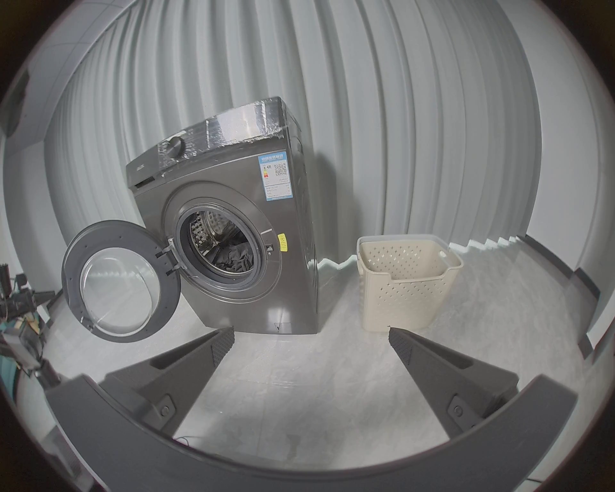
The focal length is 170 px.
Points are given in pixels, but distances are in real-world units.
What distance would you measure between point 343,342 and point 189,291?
0.707 meters

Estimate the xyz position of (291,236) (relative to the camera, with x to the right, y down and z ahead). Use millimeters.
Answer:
(-46, -24, 454)

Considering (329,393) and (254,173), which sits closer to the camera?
(254,173)

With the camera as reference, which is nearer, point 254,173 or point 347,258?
point 254,173

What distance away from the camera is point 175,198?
0.418 meters

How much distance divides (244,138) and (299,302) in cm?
53.1

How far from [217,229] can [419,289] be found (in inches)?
37.10

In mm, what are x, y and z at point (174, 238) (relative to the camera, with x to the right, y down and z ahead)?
(-477, -24, 495)

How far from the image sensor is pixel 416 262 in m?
0.716

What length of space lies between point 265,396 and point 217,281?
47.7 cm

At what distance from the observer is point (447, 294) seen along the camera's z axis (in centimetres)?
51.3

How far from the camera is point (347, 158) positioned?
2.781 ft

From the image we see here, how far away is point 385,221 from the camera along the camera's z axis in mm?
1001

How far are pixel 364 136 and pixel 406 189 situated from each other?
0.390 m

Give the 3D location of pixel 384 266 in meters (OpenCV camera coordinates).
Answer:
(0.367, 0.097, 0.750)

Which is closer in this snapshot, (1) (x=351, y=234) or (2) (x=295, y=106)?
(2) (x=295, y=106)

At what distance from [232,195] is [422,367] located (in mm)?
476

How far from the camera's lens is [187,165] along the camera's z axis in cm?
35.9

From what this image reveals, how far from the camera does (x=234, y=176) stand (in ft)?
1.240

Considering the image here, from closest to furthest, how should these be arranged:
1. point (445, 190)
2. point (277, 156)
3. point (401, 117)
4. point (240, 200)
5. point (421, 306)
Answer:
point (277, 156)
point (240, 200)
point (421, 306)
point (401, 117)
point (445, 190)

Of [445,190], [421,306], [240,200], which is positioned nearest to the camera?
[240,200]

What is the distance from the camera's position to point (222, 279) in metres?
0.606

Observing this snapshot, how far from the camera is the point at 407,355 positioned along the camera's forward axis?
0.075 m
